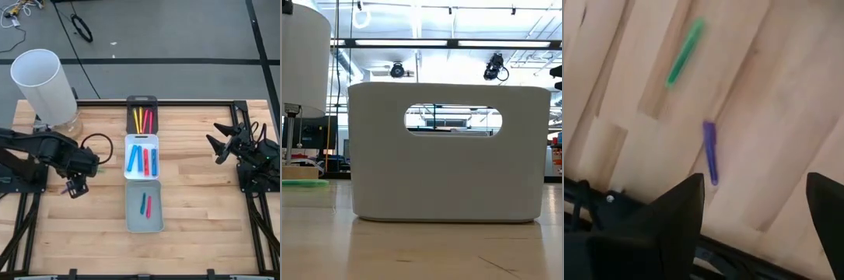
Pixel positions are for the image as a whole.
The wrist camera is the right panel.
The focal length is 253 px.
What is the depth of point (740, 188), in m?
0.343
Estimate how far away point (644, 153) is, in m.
0.329
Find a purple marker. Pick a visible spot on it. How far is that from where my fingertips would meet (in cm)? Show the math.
Where the fingertips would meet: at (758, 186), depth ≈ 11.0 cm
Purple marker: at (710, 152), depth ≈ 32.1 cm
Forward = object depth − fingertip depth = 32.1 − 11.0 = 21.1 cm
Right of the fingertips ≈ -4.1 cm
Down from the fingertips ≈ -0.7 cm
Straight-line distance = √(forward² + right² + down²) = √(21.1² + (-4.1)² + (-0.7)²) = 21.5 cm
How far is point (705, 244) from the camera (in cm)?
35.1
